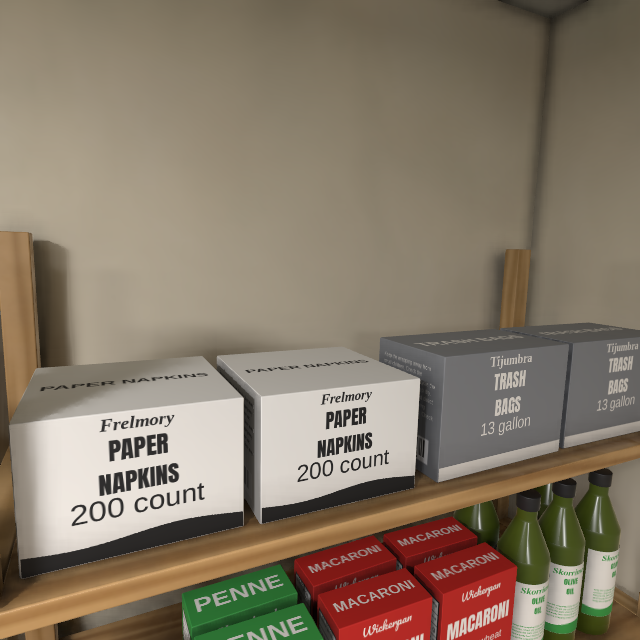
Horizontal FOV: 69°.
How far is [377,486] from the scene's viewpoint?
1.528 ft

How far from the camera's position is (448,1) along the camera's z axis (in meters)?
0.84

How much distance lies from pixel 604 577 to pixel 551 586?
97mm

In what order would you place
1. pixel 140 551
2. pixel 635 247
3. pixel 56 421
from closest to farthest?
pixel 56 421, pixel 140 551, pixel 635 247

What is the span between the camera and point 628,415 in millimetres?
648

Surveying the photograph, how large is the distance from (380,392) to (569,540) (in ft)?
1.38

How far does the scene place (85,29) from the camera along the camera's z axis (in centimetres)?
60.7

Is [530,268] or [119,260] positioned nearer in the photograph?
[119,260]

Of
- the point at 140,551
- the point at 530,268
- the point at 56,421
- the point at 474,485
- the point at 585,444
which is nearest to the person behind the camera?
the point at 56,421

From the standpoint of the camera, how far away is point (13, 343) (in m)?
0.57

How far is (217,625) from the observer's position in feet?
1.60

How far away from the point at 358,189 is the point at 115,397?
571mm

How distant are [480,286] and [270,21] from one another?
622mm

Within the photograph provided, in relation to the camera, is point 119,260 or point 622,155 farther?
point 622,155

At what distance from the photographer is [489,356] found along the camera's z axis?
1.669 feet

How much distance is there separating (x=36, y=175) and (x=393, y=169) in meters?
0.56

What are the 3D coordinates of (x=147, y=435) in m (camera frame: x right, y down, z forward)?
(-0.136, 0.091, 0.365)

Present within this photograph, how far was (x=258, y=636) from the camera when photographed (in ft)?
1.53

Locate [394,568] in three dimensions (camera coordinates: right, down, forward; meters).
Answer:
(0.095, 0.318, 0.592)

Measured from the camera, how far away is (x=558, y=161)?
0.95 metres

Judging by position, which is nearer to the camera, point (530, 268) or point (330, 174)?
point (330, 174)

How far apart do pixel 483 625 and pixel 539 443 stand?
234 millimetres

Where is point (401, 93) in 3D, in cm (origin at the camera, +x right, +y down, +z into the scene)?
(14.5, -40.3, 82.4)
